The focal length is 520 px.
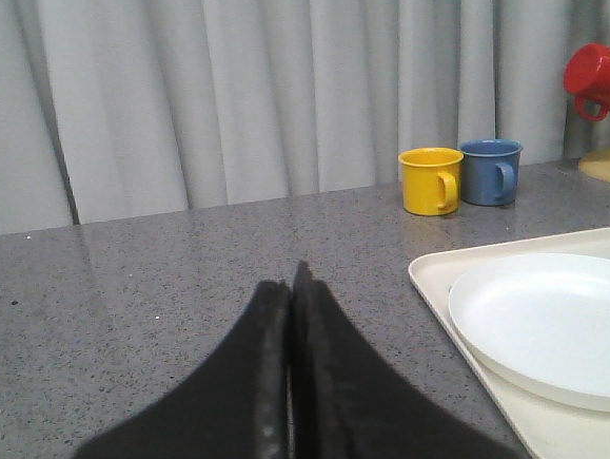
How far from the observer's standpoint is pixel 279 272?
1.799 ft

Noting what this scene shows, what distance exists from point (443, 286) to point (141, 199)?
0.444 meters

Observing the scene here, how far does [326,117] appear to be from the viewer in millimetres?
729

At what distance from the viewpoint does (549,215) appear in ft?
2.050

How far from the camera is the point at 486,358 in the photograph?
0.374 metres

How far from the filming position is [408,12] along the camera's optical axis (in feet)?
2.255

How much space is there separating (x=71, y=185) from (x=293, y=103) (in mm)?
333

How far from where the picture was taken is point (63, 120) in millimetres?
675

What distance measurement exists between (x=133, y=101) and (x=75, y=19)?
0.118 m

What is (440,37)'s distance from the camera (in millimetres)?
721

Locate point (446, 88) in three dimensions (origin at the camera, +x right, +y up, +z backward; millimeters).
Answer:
(206, 207, -753)

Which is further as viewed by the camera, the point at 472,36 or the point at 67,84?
the point at 472,36

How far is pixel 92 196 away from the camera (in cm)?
72.0

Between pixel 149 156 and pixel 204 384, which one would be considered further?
pixel 149 156

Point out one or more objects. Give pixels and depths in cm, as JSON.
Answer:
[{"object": "tray", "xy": [435, 281], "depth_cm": 50.1}]

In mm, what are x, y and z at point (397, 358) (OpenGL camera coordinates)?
(71, -98, -403)

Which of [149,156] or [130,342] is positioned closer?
[130,342]

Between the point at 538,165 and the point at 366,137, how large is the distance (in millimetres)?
276
